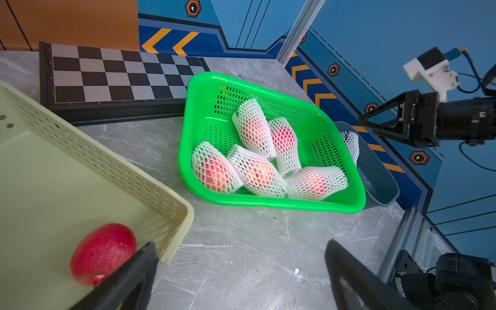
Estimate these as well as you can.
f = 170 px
Along the tool axis, the chessboard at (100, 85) sits beyond the tool tip by 11 inches.
Along the tool axis, the green basket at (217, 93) sits beyond the tool tip by 13 inches.
The end effector points straight at the green basket after shifting 2 inches left and 1 inch up.
For the fingers to point right at the chessboard, the wrist-cam view says move up.
The sideways correction needed to align the end effector with the chessboard is 10 inches left.
